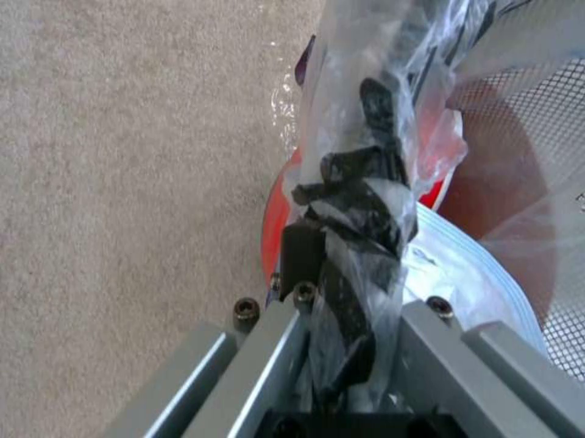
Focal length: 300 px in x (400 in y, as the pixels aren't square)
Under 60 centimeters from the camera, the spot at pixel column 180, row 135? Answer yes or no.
Yes.
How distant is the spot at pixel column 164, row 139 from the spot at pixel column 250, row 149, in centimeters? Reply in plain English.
The spot at pixel column 250, row 149 and the spot at pixel column 164, row 139 are 10.6 centimeters apart.
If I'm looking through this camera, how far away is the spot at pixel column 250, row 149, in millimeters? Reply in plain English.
In camera coordinates, the spot at pixel column 250, row 149 has a depth of 393 millimeters.
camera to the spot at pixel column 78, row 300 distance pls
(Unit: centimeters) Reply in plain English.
The distance from the camera to the spot at pixel column 78, row 300 is 31.3 centimeters.
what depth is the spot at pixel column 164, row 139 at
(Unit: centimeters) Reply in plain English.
The spot at pixel column 164, row 139 appears at a camera distance of 36.3 centimeters.
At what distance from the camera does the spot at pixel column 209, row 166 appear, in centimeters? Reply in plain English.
Measured from the camera, the spot at pixel column 209, row 166 is 37.4 centimeters away.
